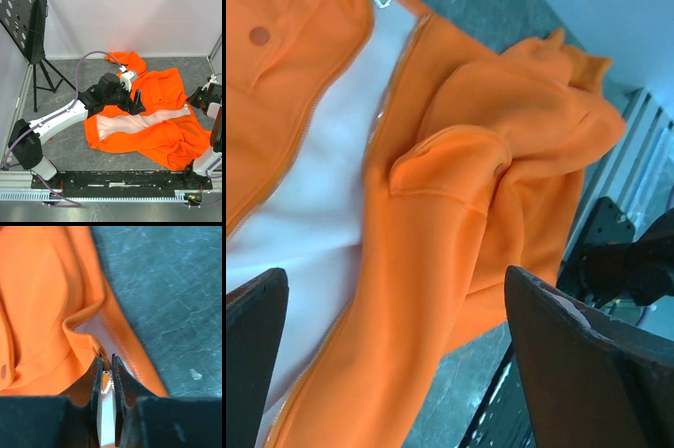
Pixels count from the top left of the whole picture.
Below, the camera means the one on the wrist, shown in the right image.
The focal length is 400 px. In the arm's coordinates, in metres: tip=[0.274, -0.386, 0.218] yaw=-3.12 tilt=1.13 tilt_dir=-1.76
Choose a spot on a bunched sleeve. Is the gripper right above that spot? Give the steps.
Bunched sleeve: at (483, 177)
Where the gripper would land: (296, 293)
Gap right in the picture ≈ 0.149 m
Gap up in the picture ≈ 0.101 m
Picture right, in the arm's axes = (cos(yaw), sin(yaw)) = (cos(-3.12), sin(-3.12)) = (-1.000, -0.022)
Picture up, in the arm's axes = (-sin(yaw), cos(yaw)) = (0.022, -1.000)
Move = gap right × picture right + gap up × picture up = 0.149 × (-1.000, -0.022) + 0.101 × (0.022, -1.000) = (-0.147, -0.104) m
Goal = tip + move = (0.274, -0.386) + (-0.147, -0.104) = (0.127, -0.490) m
Length of the move = √((-0.147)² + (-0.104)²) = 0.180 m
Lined up (within 0.02 m)? 0.180 ≥ 0.02, so no
